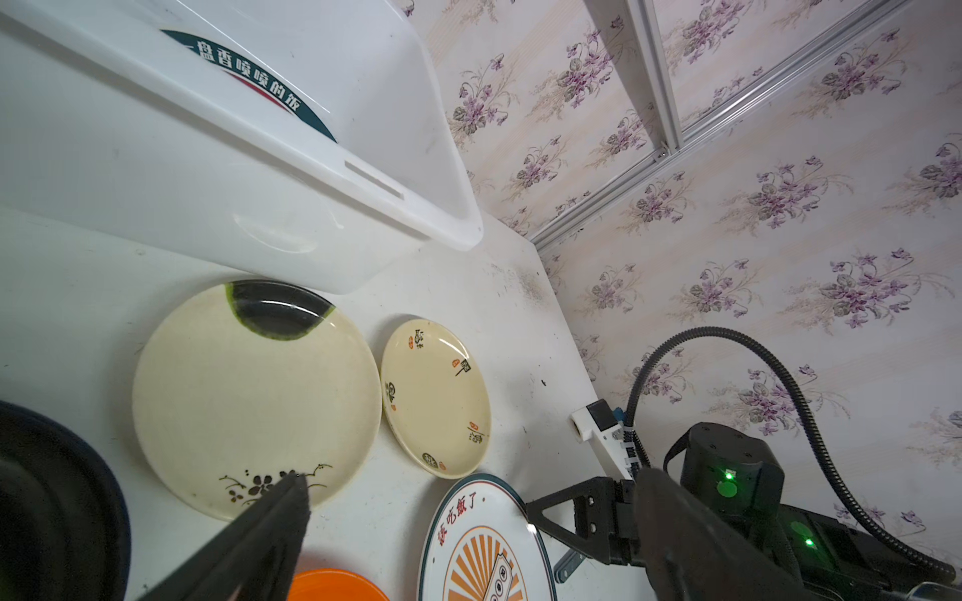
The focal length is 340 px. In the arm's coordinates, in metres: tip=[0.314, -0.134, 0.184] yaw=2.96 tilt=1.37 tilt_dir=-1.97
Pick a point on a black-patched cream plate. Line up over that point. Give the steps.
Black-patched cream plate: pixel (254, 401)
Spot straight below the gripper: (228, 581)
Gap right in the picture ≈ -0.027 m (measured parallel to the ground, though from here the point appears right of the landing spot)
Gap up in the picture ≈ 0.085 m
Picture right, in the arm's axes = (cos(yaw), sin(yaw)) = (cos(2.96), sin(2.96)) = (-0.984, 0.181)
Picture up, in the arm's axes = (-sin(yaw), cos(yaw)) = (-0.181, -0.984)
Move = gap right × picture right + gap up × picture up = -0.027 × (-0.984, 0.181) + 0.085 × (-0.181, -0.984) = (0.011, -0.089) m
New position = tip + move = (0.314, -0.134) + (0.011, -0.089) = (0.325, -0.223) m
Distance to move = √(0.011² + (-0.089)²) = 0.090 m
Lined up already (within 0.02 m)? 0.090 ≥ 0.02, so no
